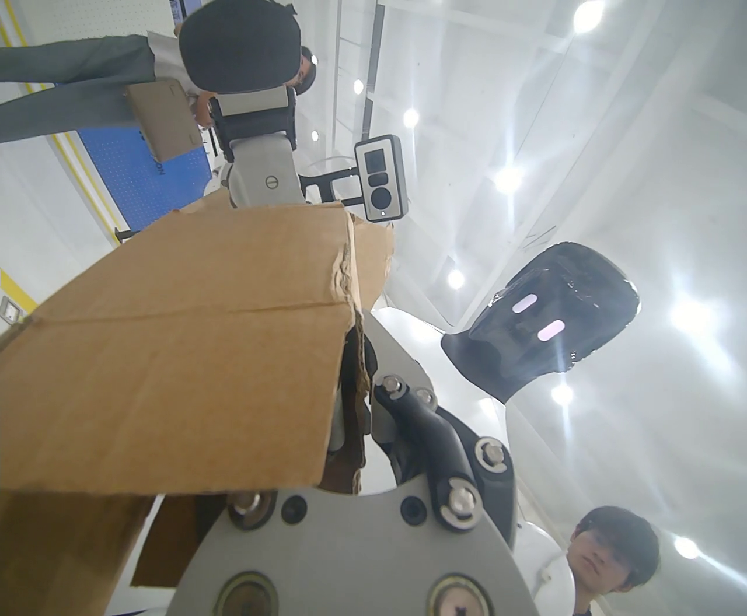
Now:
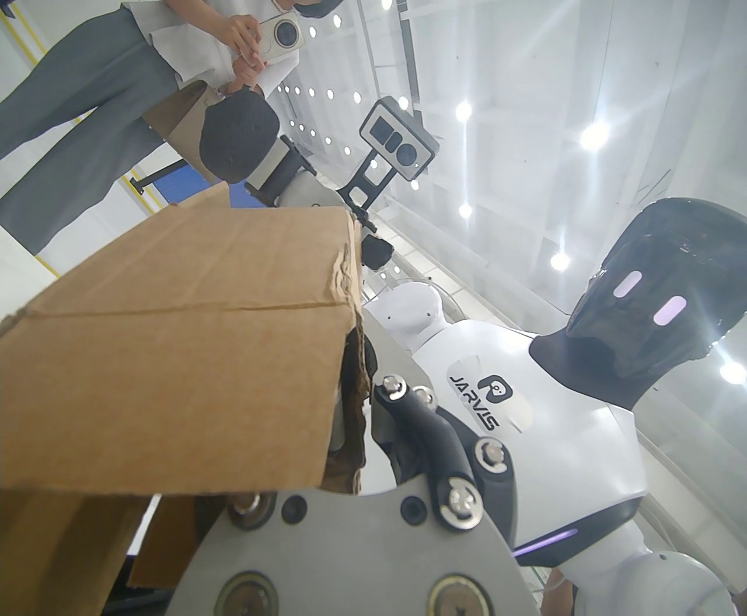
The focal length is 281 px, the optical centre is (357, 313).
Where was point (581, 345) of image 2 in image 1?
[478, 347]
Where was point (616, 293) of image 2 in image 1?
[514, 308]
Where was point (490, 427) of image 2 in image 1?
hidden
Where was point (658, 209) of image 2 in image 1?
[558, 250]
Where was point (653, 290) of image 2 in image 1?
[536, 314]
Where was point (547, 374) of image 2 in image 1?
[451, 365]
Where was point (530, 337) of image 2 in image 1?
[440, 333]
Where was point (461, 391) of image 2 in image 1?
hidden
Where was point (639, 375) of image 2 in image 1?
[515, 377]
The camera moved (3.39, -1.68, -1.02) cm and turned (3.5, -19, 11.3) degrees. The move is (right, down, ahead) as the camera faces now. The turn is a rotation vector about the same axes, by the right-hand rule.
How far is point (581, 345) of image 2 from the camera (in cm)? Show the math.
Same point in image 1: (478, 347)
Lens distortion: too large to triangulate
Depth by eye ≈ 36.0 cm
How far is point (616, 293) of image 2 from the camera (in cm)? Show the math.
Same point in image 1: (514, 308)
Lens distortion: too large to triangulate
Depth by eye ≈ 32.4 cm
